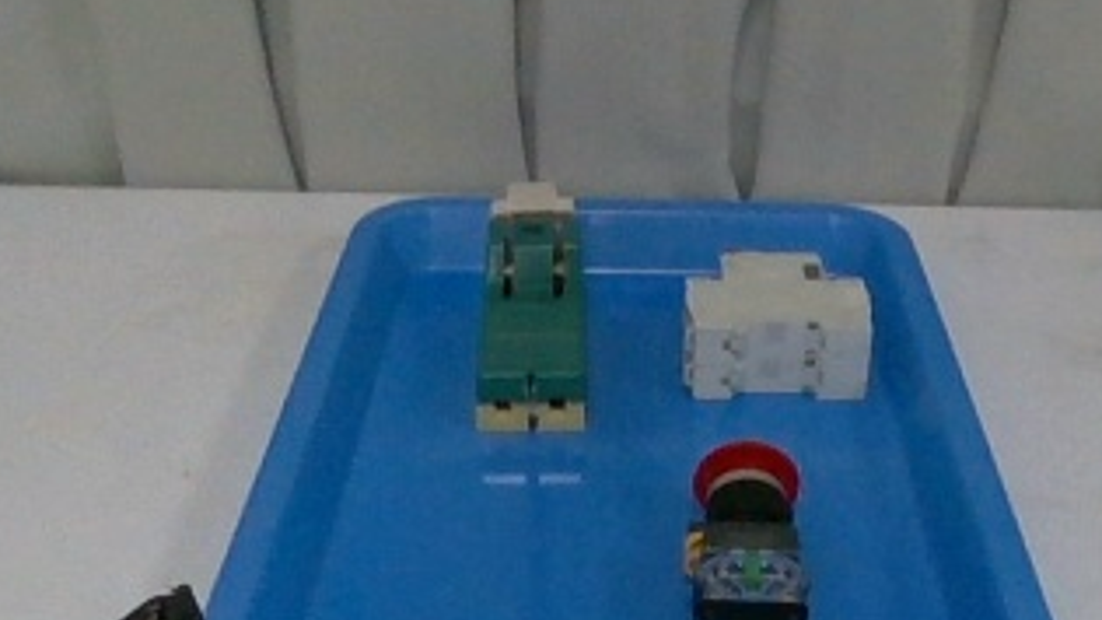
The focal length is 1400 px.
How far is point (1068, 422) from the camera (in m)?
0.581
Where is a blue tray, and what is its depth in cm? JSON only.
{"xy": [425, 565], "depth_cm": 49.6}
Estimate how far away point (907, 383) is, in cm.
57.2
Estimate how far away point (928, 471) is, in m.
0.525
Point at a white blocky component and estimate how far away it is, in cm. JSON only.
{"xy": [774, 327], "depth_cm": 57.1}
